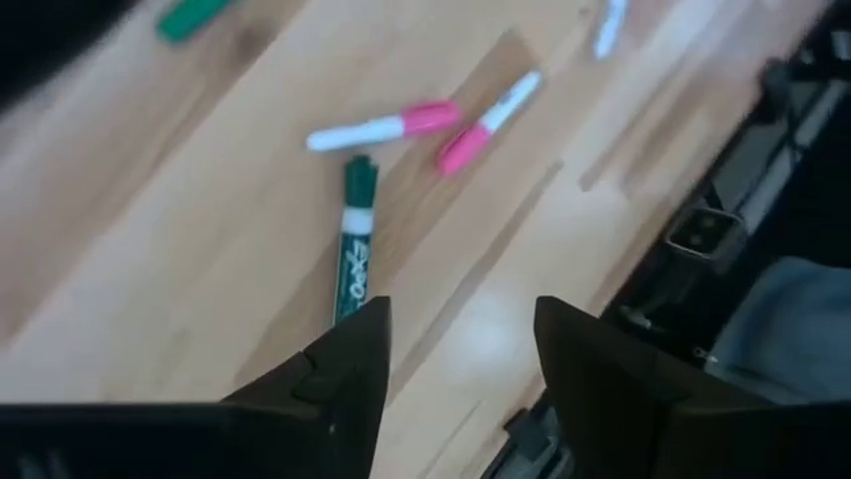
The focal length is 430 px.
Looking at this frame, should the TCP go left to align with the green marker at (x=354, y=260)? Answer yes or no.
Yes.
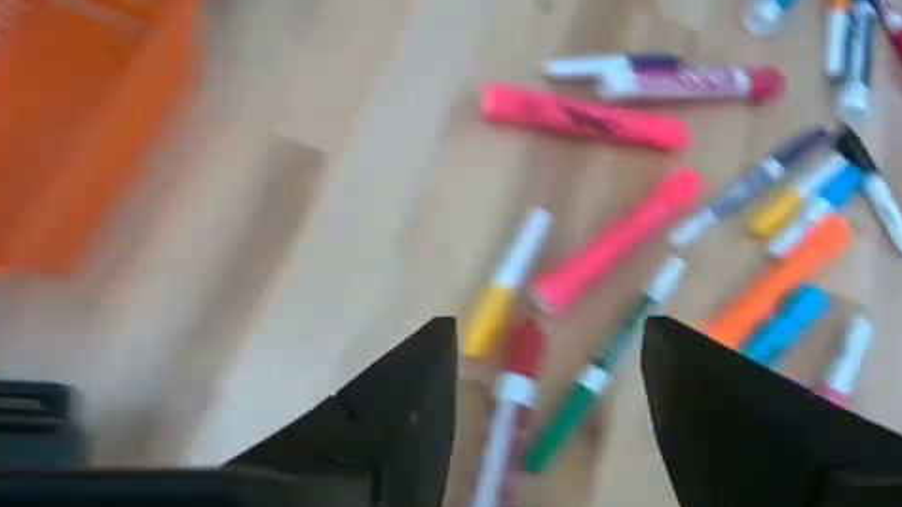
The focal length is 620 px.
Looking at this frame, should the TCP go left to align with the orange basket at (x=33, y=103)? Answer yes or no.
Yes.
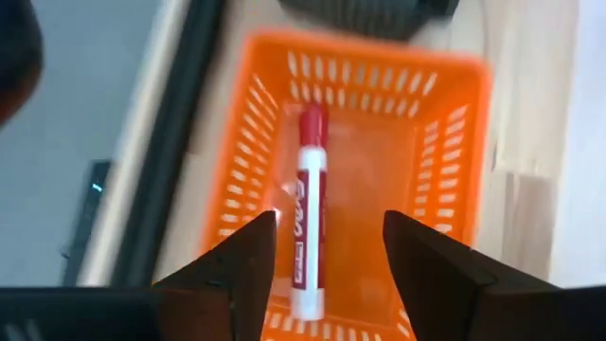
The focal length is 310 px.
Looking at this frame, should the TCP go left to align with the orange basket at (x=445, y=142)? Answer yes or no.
No.
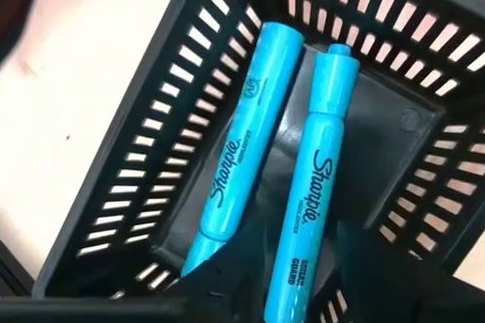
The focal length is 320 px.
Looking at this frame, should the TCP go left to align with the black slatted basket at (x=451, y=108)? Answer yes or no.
No.
